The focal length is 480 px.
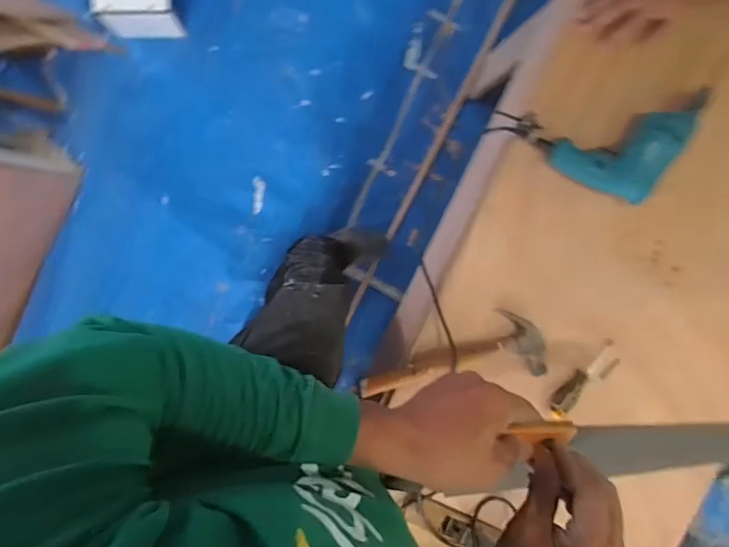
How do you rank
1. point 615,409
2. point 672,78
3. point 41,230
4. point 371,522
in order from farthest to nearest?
point 41,230, point 615,409, point 672,78, point 371,522

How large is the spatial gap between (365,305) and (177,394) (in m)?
1.185

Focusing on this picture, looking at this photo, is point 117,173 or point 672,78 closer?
point 672,78

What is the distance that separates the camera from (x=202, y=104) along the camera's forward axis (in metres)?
1.349

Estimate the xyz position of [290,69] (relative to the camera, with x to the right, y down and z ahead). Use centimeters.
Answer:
(-21.7, -59.8, 137.0)

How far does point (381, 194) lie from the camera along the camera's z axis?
1.421 m

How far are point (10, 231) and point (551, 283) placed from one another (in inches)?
46.53

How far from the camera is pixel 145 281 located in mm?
1366

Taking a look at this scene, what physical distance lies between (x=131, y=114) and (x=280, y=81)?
1.427 feet

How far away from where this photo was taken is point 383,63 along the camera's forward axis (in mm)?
1407

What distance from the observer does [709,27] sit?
796mm

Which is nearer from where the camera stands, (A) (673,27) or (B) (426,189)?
(A) (673,27)

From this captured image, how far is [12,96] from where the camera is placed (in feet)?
4.194

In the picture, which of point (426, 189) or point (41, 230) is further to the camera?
point (426, 189)

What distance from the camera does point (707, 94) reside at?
29.92 inches

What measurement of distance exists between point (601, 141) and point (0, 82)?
1497 millimetres

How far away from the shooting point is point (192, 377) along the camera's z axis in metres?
0.326

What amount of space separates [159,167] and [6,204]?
15.72 inches

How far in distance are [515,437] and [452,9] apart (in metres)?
1.346

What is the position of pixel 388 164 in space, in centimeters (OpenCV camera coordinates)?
(6.8, -32.8, 142.8)

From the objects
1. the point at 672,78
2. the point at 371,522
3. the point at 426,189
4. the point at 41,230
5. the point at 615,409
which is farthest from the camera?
the point at 426,189

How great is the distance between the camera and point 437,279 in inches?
34.14

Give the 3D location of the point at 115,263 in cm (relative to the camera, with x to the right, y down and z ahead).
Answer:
(-71.2, -3.1, 133.6)
